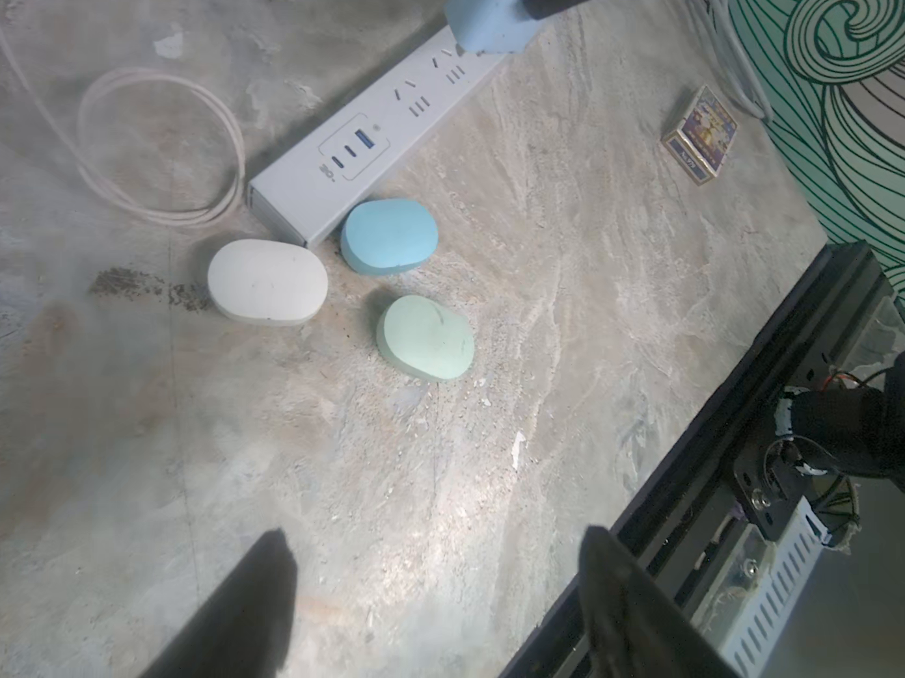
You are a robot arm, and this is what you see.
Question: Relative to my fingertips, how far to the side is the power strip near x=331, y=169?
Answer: Left 2.3 inches

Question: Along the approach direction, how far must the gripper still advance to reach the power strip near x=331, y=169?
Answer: About 7.5 inches

